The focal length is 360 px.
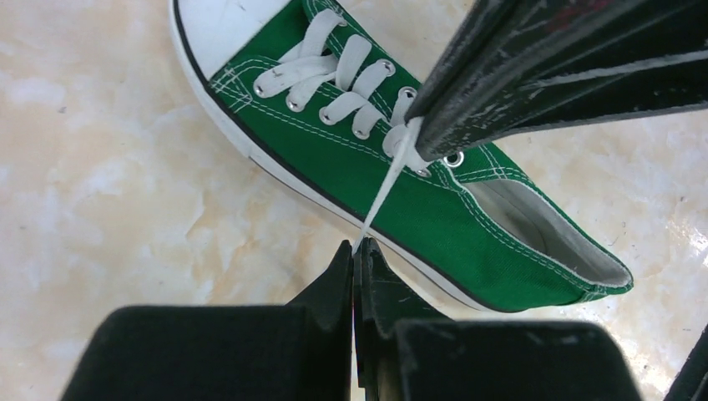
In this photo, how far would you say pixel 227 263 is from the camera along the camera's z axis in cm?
19.9

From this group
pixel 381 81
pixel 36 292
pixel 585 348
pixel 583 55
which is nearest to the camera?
pixel 585 348

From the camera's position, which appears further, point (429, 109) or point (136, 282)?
point (136, 282)

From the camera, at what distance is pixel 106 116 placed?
19.4 centimetres

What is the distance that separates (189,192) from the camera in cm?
19.8

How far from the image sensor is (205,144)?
20.2 cm

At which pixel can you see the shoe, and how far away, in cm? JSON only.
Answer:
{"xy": [401, 201], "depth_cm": 17.8}

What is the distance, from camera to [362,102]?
15.8 cm

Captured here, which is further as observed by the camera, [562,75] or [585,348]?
[562,75]

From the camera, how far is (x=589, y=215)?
0.794 feet

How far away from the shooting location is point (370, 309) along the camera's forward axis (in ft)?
0.27

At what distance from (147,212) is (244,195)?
2.03 inches

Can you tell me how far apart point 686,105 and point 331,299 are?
0.10 meters

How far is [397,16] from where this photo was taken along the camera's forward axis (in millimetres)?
229

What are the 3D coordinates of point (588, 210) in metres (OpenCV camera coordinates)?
(0.155, 0.007, 0.242)

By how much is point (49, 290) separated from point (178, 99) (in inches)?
4.67

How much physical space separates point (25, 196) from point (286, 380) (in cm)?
22.8

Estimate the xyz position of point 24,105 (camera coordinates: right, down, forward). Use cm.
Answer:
(-17.6, -5.0, 18.7)
